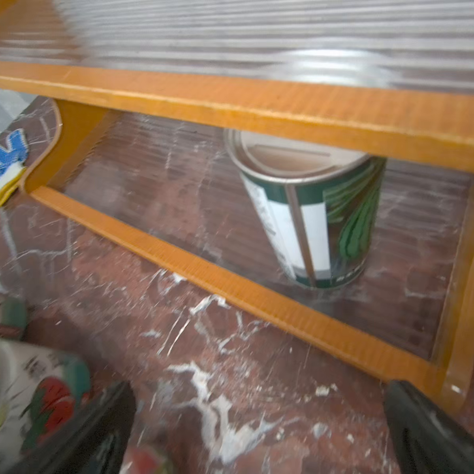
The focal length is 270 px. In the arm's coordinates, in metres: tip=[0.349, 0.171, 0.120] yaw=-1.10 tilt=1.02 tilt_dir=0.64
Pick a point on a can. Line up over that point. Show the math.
Can: at (312, 186)
Going straight down, the gripper lands at: (302, 399)
Gap right in the picture ~ 0.027 m
Gap up in the picture ~ 0.066 m
Picture right, in the arm's axes = (cos(yaw), sin(yaw)) = (cos(-1.10), sin(-1.10)) = (0.454, -0.891)
Picture up, in the arm's axes = (-sin(yaw), cos(yaw)) = (0.891, 0.454)
Move = gap right * picture right + gap up * picture up = 0.027 * (0.454, -0.891) + 0.066 * (0.891, 0.454) = (0.071, 0.006) m
Goal = tip + move = (0.349, 0.171) + (0.071, 0.006) = (0.420, 0.177) m
Length of the move = sqrt(0.071**2 + 0.006**2) = 0.071 m
Lined up to begin with (within 0.02 m)? 0.071 >= 0.02, so no
